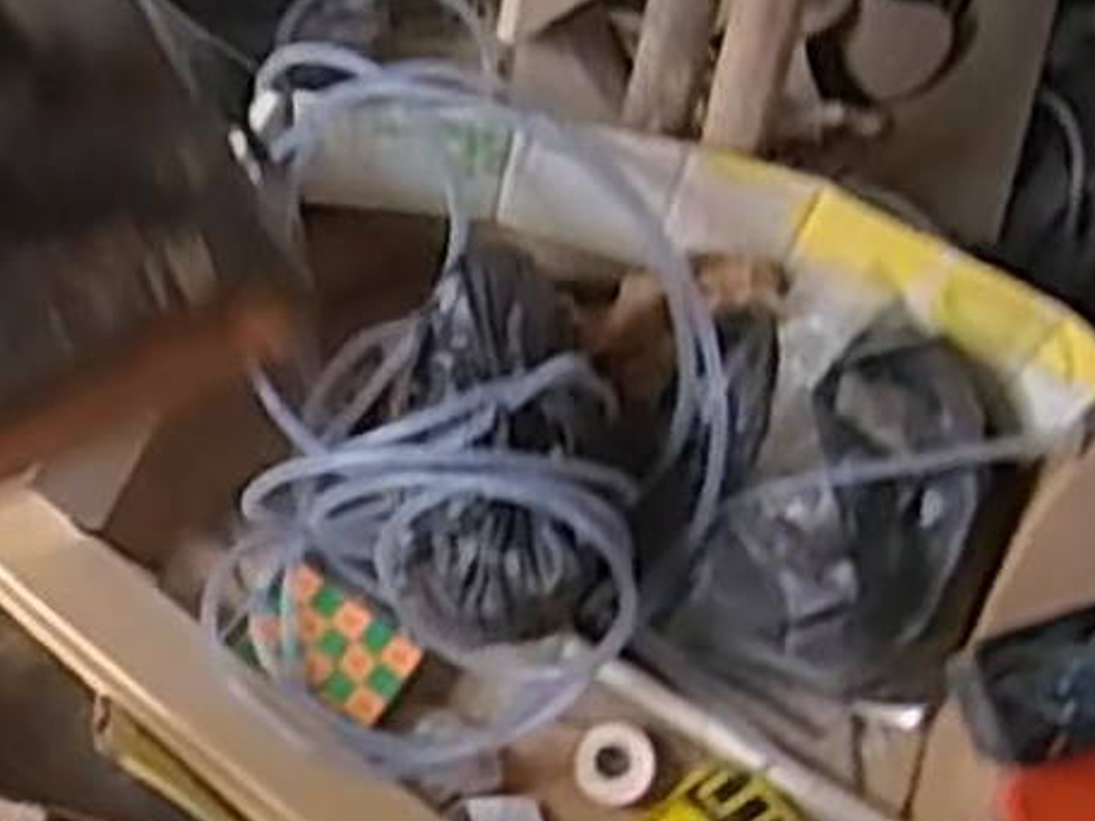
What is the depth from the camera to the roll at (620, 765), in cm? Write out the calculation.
Edges: (615, 720), (615, 809)
Actual size parallel to the image plane ≈ 6.0 cm
Apparent size = 809 - 720 = 89 px
Focal length ≈ 1820 px
Depth = focal length * actual size / apparent size = 1820 * 6.0 / 89 = 122.7 cm
